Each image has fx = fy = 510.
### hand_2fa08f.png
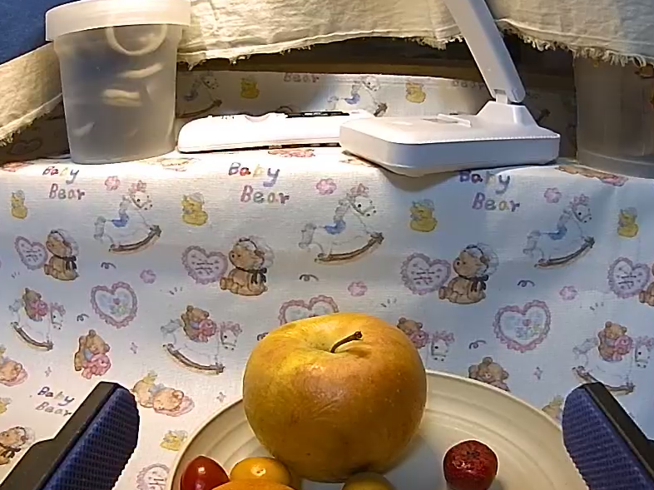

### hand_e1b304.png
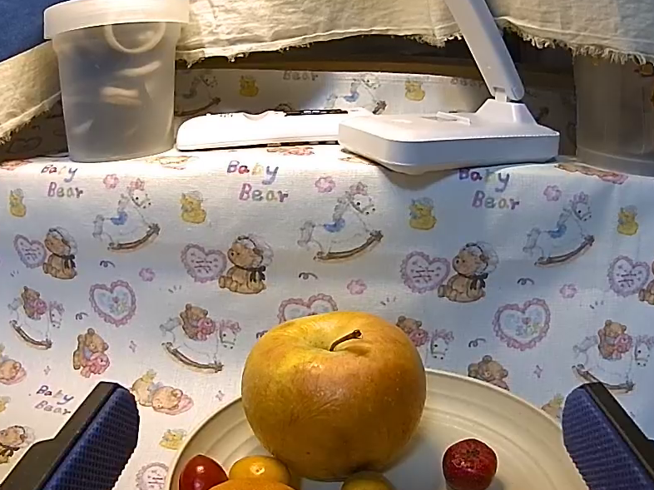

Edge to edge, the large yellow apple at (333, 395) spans 8.3 cm.
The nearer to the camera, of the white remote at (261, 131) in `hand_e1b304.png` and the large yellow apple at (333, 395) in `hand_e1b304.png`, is the large yellow apple.
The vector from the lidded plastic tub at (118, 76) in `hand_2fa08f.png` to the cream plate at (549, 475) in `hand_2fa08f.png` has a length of 34.0 cm.
